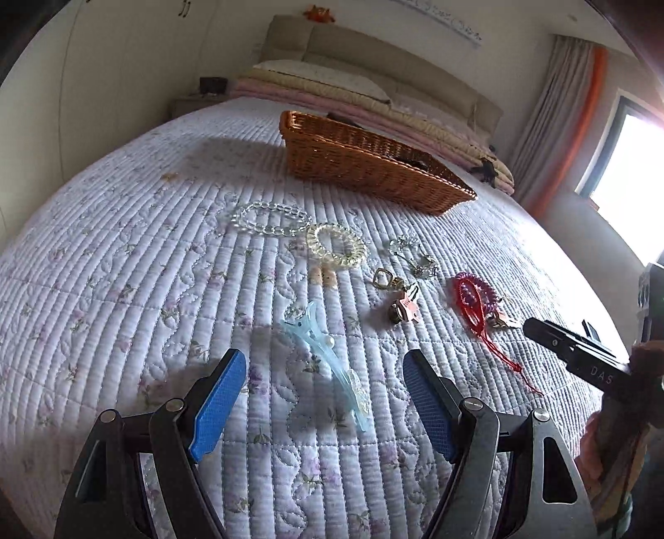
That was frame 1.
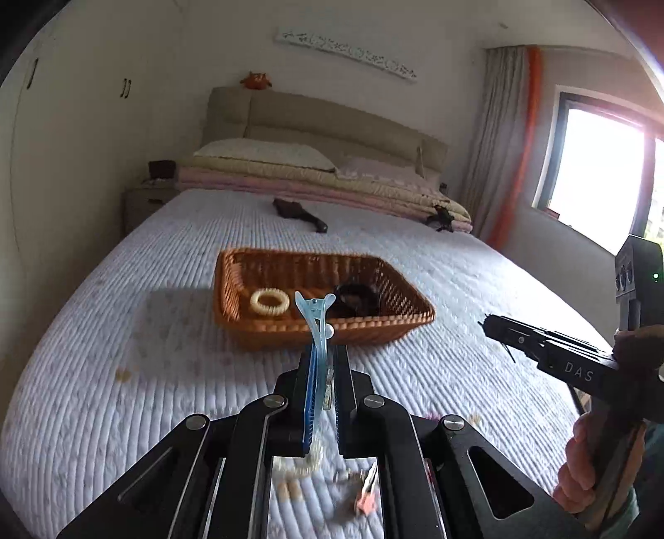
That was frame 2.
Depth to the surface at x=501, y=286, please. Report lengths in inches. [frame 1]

10.7 inches

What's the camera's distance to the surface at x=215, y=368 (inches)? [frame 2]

9.9 inches

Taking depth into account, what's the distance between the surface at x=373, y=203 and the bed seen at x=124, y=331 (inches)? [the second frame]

48.7 inches

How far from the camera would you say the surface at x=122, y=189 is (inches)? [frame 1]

7.4 inches

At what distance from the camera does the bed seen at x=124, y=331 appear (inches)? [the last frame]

9.8 inches

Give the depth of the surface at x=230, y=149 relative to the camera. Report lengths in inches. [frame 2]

41.1 inches

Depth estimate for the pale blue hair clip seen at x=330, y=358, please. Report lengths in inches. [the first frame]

5.5 inches

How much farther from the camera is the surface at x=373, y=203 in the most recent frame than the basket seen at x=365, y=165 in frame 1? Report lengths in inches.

39.5 inches

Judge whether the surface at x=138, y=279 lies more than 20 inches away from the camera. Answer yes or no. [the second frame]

No

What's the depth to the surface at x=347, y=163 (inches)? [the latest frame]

50.4 inches

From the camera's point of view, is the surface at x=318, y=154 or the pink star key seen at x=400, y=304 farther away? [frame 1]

The surface at x=318, y=154

